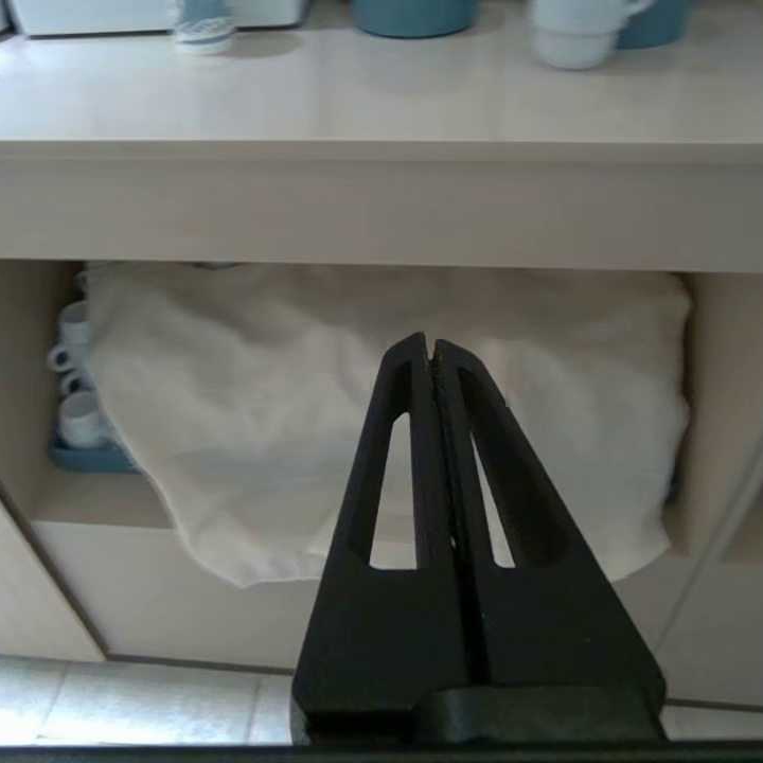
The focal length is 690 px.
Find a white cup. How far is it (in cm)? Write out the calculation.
Location: (85, 430)
Edge pixels: (70, 395), (91, 449)
Apparent size = √((91 - 70)² + (449 - 395)²) = 58 px
Actual size ≈ 7.4 cm
Depth = focal length · actual size / apparent size = 690 · 7.4 / 58 = 88.0 cm
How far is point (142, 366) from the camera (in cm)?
82.2
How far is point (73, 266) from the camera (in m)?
0.934
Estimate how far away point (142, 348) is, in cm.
82.5
